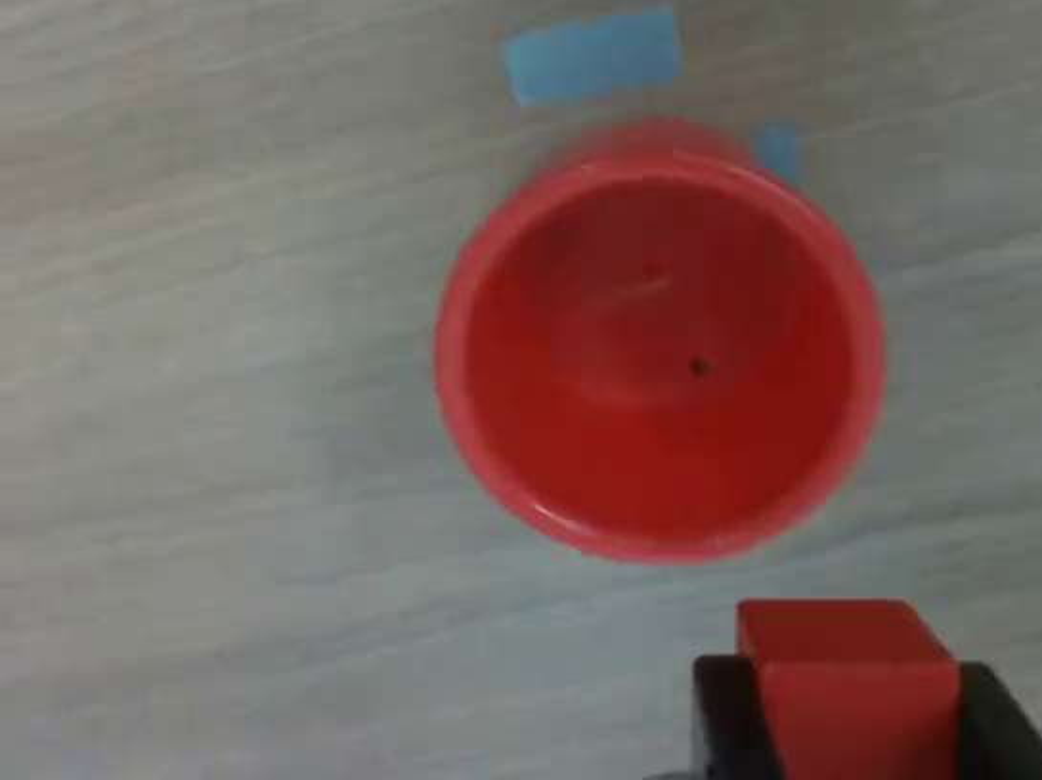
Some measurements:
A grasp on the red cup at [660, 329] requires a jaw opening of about 0.095 m.
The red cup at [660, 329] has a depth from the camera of 0.320 m.
